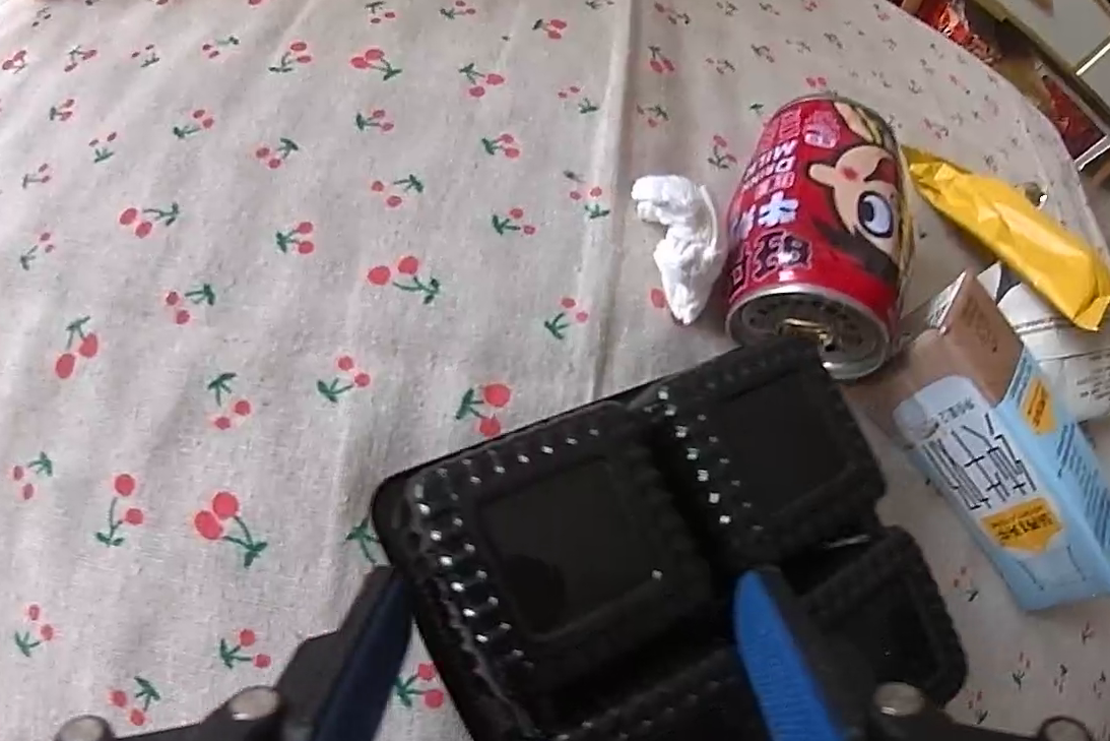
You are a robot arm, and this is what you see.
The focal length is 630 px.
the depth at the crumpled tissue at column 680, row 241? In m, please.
0.160 m
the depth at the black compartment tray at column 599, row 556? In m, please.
0.108 m
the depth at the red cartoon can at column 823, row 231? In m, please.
0.153 m
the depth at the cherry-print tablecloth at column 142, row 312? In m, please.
0.134 m
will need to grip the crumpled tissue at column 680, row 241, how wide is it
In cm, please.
1.9 cm
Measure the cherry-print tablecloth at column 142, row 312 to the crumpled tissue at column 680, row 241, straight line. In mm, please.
145 mm
